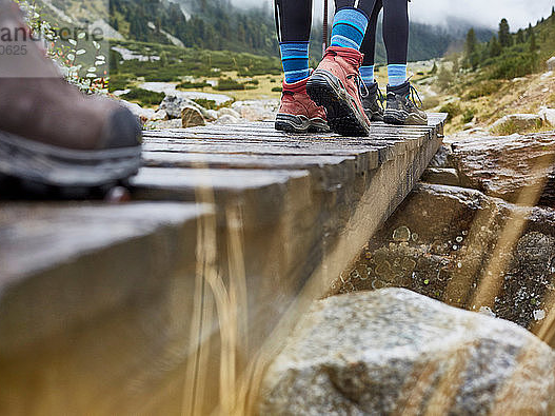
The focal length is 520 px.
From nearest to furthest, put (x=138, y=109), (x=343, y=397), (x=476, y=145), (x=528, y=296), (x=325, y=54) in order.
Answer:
1. (x=343, y=397)
2. (x=325, y=54)
3. (x=528, y=296)
4. (x=476, y=145)
5. (x=138, y=109)

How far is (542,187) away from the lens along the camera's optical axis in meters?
3.88

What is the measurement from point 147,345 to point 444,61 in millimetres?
41171

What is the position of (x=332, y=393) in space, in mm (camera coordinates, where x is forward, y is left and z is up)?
(1094, -115, -392)

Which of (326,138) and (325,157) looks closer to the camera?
(325,157)

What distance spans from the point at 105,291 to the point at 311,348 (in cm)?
65

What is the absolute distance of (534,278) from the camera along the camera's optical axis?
11.8 ft

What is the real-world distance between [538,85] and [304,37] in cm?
1639

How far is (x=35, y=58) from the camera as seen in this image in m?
0.92

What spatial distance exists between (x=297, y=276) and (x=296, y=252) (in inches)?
3.1

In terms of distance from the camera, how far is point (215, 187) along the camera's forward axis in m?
0.93

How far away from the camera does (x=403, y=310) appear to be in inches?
50.6

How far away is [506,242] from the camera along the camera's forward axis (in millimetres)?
3706

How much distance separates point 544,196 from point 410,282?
4.03 feet

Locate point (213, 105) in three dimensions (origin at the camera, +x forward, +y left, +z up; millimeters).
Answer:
(14410, 1799, 2857)

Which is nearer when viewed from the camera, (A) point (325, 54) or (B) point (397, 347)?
(B) point (397, 347)

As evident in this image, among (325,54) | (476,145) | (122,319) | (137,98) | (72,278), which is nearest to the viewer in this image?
(72,278)

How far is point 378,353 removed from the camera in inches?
43.0

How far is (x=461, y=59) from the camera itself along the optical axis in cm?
3603

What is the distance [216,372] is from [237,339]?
0.08 meters

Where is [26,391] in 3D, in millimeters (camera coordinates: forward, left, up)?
(612, 300, -219)

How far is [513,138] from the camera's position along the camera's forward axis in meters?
4.14
